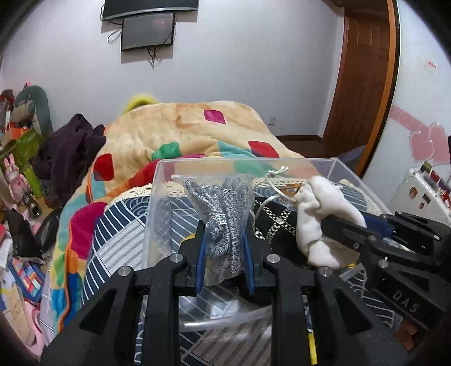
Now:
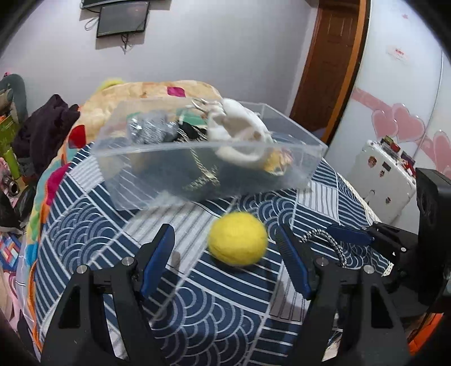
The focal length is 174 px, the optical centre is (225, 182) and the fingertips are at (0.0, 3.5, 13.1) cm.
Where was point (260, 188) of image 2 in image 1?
[337, 283]
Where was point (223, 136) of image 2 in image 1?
[316, 233]
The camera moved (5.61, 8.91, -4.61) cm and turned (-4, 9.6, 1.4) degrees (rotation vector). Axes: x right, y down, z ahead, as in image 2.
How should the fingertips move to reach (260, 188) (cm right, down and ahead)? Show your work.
Match in image 1: (337, 283)
Lens distortion: too large to triangulate
Depth: about 20.4 cm
Right of the camera = (x - centre x) * depth / focal length = (260 - 225) * 20.4 / 174 = 4.1 cm
Down from the camera = (y - centre y) * depth / focal length = (188 - 182) * 20.4 / 174 = 0.7 cm
Offset = (right, down, depth) - fingertips = (4.1, 0.7, 20.4) - (0.0, 3.5, 13.1) = (4.1, -2.8, 7.3) cm
Would the fingertips close on that exact spot? no
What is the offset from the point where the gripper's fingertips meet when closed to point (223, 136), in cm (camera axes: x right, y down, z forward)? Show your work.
Match in image 1: (316, 233)
Lens distortion: too large to triangulate
Depth: about 17.9 cm
Right of the camera = (x - centre x) * depth / focal length = (223 - 225) * 17.9 / 174 = -0.2 cm
Down from the camera = (y - centre y) * depth / focal length = (136 - 182) * 17.9 / 174 = -4.7 cm
Offset = (right, down, depth) - fingertips = (-0.2, -4.7, 17.9) - (0.0, 3.5, 13.1) = (-0.2, -8.2, 4.8) cm
Would the fingertips close on that exact spot? no
